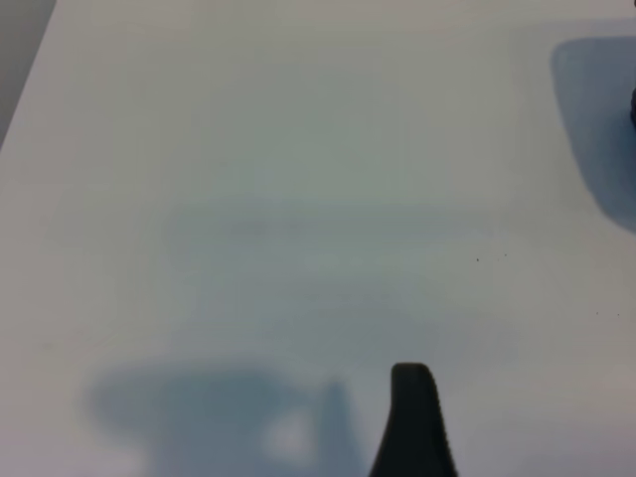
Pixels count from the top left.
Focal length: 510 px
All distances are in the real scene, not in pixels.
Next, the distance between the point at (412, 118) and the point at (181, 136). About 238 mm.
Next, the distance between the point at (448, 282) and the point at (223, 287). About 190 mm.
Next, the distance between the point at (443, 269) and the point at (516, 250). About 67 mm.
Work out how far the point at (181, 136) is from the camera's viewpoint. About 524 mm.
